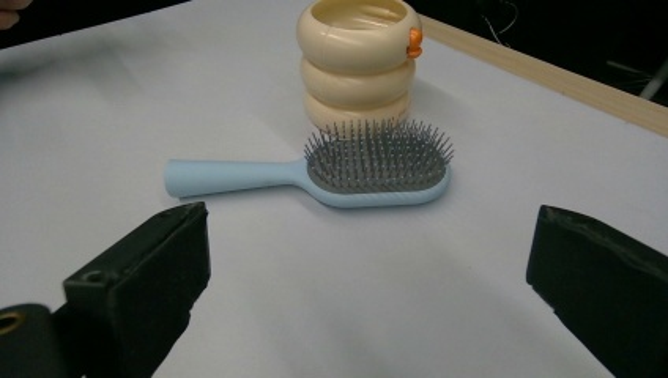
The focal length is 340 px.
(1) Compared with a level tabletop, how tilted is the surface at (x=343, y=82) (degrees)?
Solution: 74°
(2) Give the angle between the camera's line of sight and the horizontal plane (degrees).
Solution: 48°
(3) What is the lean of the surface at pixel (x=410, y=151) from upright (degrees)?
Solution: 87°
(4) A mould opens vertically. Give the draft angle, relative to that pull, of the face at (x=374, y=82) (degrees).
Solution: 15°
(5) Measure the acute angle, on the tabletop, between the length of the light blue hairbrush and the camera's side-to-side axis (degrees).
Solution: 5°
